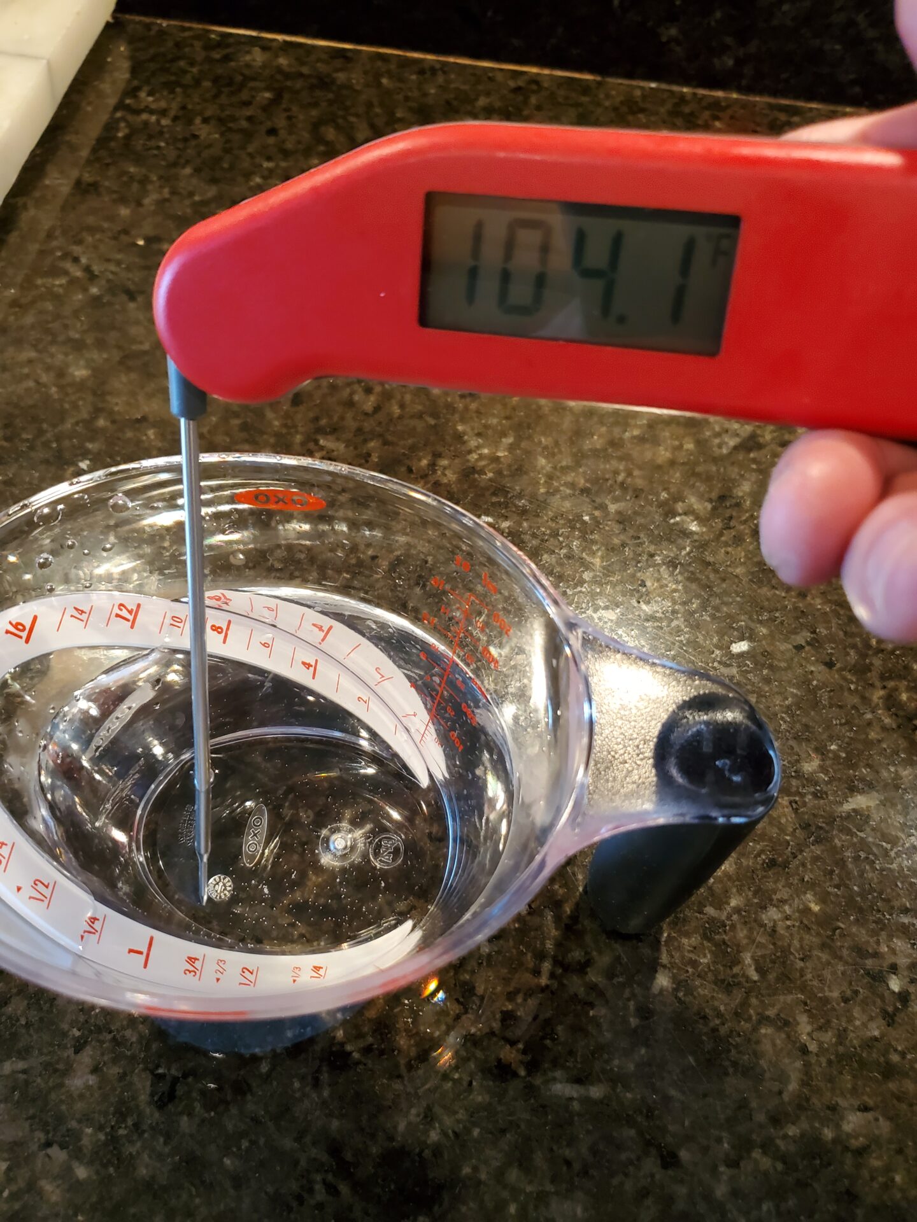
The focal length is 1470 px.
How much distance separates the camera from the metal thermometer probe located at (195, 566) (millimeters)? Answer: 271
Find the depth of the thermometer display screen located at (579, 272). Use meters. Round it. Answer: 0.23
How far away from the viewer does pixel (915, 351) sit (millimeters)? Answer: 232
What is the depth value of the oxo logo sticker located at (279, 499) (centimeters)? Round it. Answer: 34
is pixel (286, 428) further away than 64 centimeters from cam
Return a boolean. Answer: false
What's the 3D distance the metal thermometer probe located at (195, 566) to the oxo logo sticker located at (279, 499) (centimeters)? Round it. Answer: 7
